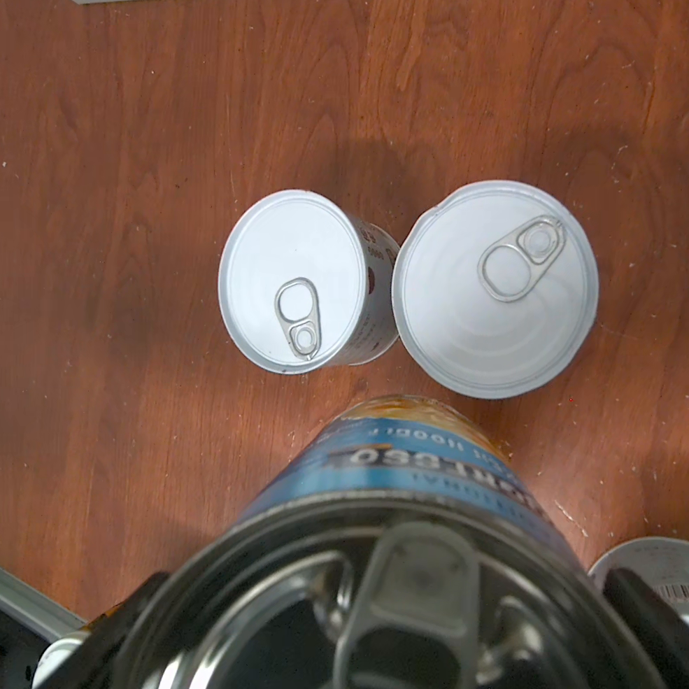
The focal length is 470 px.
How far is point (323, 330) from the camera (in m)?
0.201
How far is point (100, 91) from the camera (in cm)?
34.1
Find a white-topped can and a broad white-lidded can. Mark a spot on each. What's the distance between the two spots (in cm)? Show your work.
White-topped can: pixel (497, 266), depth ≈ 17.4 cm
Broad white-lidded can: pixel (306, 261), depth ≈ 20.3 cm
Difference across the image ≈ 7.6 cm
Depth difference = 20.3 − 17.4 = 2.9 cm
Straight-line distance = √(difference across the image² + depth difference²) = √(7.6² + 2.9²) = 8.1 cm
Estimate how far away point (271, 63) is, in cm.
28.5
